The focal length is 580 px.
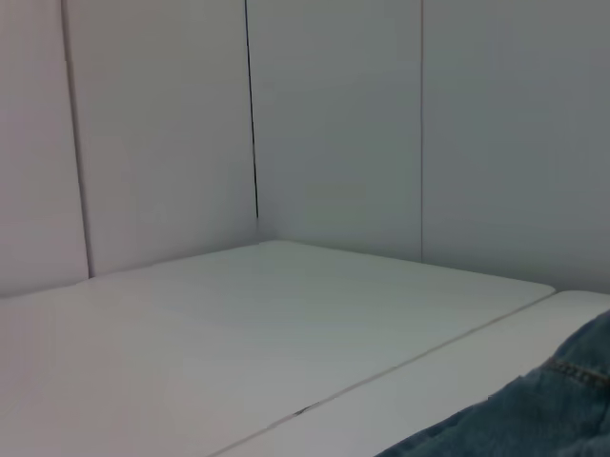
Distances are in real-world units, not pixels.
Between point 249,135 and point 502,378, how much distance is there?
31.36 inches

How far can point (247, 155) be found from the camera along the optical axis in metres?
1.19

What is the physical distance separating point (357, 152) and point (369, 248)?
0.17 m

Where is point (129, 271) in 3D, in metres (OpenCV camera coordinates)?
(-0.286, 0.068, 0.984)

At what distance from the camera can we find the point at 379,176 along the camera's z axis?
1017mm

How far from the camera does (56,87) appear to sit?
886mm

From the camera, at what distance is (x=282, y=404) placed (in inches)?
18.82

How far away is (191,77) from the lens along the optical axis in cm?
106.6

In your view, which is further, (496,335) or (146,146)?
(146,146)

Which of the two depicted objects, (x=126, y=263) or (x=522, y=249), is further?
(x=126, y=263)

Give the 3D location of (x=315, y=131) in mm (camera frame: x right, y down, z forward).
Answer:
(33, -189, 1097)

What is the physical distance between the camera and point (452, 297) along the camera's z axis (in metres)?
0.76

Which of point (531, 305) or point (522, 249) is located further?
point (522, 249)

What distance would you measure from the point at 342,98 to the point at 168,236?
40.3cm

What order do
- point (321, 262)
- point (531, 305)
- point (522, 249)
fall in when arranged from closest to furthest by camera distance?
1. point (531, 305)
2. point (522, 249)
3. point (321, 262)

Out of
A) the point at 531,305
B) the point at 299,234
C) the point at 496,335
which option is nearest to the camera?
the point at 496,335

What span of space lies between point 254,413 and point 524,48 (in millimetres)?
636

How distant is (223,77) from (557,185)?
2.074 ft

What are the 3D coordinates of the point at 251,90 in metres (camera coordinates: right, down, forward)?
(-0.096, -0.286, 1.181)

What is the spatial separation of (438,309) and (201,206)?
55.8 centimetres

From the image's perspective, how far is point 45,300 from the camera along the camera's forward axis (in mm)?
827

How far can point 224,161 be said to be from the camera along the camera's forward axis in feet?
3.75

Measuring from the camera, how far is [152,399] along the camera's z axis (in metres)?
0.50
